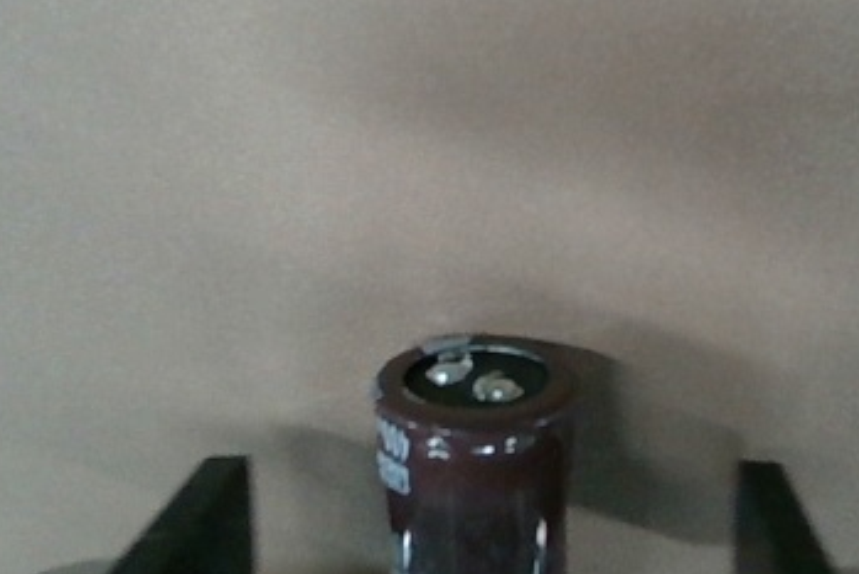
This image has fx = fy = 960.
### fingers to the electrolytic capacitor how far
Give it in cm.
3.8

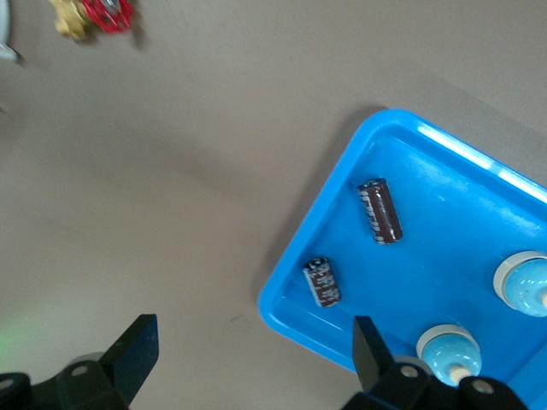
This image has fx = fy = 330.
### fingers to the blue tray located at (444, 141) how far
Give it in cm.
23.6

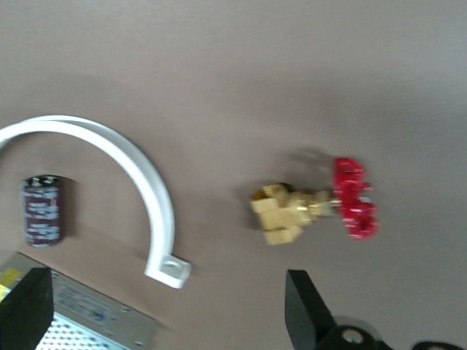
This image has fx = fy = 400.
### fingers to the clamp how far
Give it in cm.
11.5

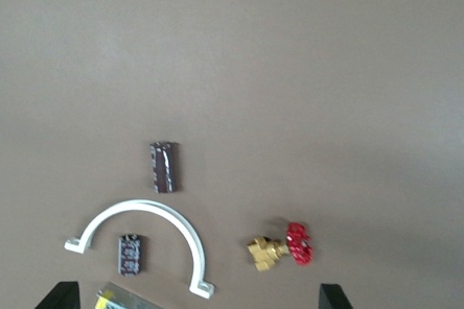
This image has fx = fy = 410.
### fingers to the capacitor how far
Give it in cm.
34.0

